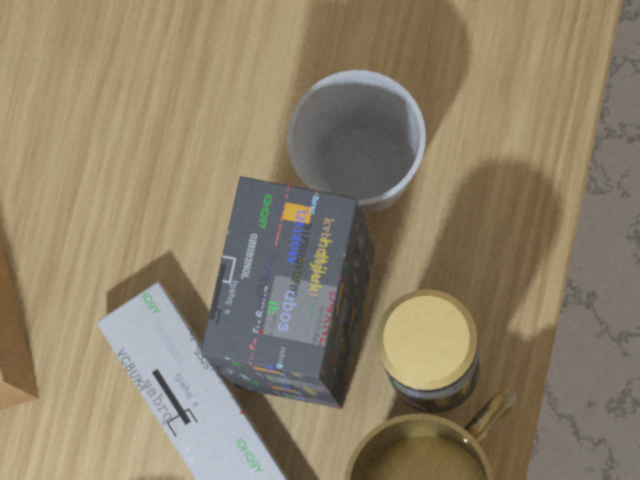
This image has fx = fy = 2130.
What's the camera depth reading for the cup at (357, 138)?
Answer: approx. 1.27 m
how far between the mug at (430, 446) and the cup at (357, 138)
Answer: approx. 0.19 m
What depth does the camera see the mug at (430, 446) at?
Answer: approx. 1.23 m
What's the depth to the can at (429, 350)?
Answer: approx. 1.11 m
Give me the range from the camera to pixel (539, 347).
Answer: approx. 1.24 m
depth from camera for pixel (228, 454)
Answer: approx. 1.21 m
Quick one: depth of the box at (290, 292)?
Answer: approx. 1.10 m
